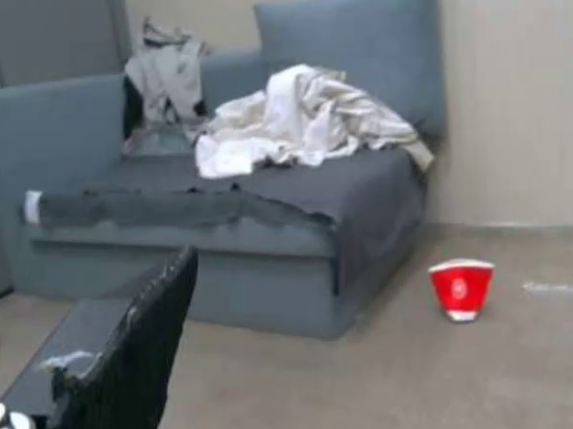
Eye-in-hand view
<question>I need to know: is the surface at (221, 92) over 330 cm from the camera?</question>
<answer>no</answer>
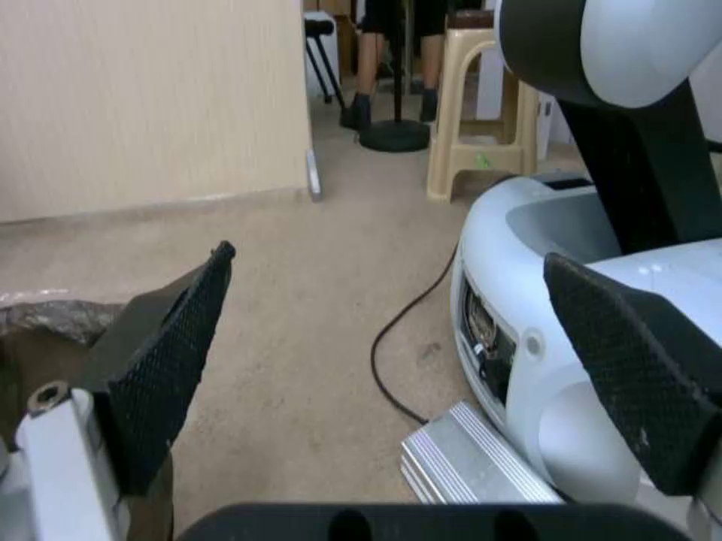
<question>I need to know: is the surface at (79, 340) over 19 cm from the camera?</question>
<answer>yes</answer>
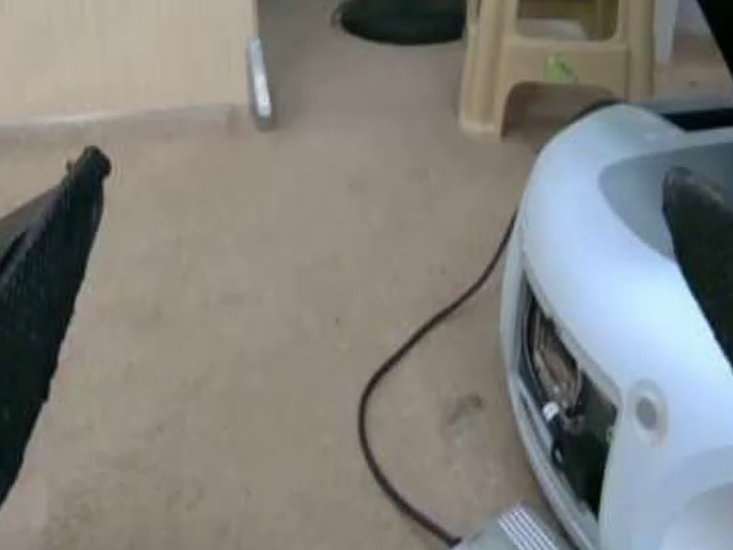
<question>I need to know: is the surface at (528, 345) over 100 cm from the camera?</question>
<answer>no</answer>
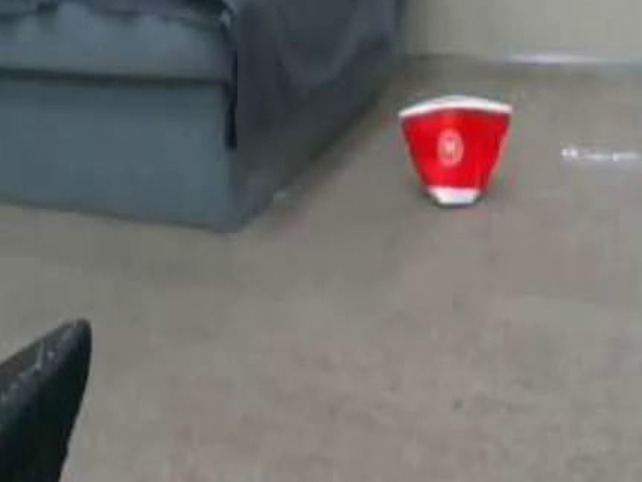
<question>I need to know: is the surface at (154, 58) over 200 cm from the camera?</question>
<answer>no</answer>
